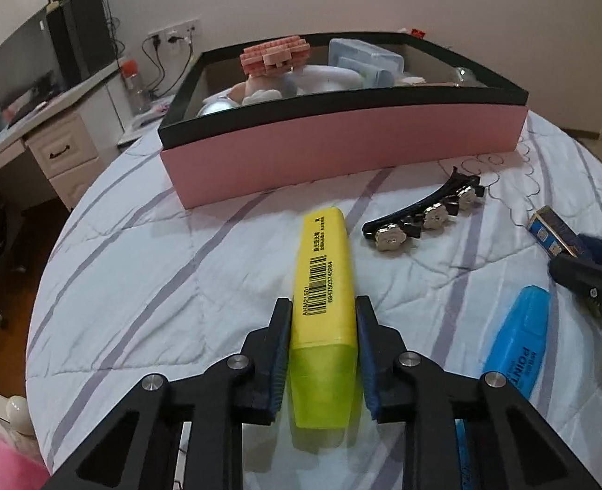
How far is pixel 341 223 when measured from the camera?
0.470 ft

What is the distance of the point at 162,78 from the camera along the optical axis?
41.98 inches

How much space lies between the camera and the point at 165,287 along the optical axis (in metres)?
0.138

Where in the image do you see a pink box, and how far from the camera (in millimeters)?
(340, 149), 171 millimeters

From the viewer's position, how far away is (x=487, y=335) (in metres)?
0.105

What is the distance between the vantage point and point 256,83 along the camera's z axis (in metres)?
0.188

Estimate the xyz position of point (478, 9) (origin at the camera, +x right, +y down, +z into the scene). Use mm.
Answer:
(928, -1258, 916)

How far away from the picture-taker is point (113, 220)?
17.6cm

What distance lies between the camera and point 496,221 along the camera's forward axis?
146mm

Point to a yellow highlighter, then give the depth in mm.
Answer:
[324,262], 126 mm

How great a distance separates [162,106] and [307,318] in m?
1.254

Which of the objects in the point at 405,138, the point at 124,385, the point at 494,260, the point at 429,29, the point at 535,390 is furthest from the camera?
the point at 429,29

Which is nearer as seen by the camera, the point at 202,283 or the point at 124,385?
the point at 124,385

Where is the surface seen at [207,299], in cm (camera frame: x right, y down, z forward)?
(-4.5, 2.6, 13.2)

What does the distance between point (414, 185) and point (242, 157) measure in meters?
0.109

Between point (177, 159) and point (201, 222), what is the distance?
4.1cm

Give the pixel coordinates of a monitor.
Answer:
[23,61]

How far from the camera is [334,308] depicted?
0.106 meters

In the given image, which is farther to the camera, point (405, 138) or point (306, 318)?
point (405, 138)

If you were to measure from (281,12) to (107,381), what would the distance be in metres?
1.360
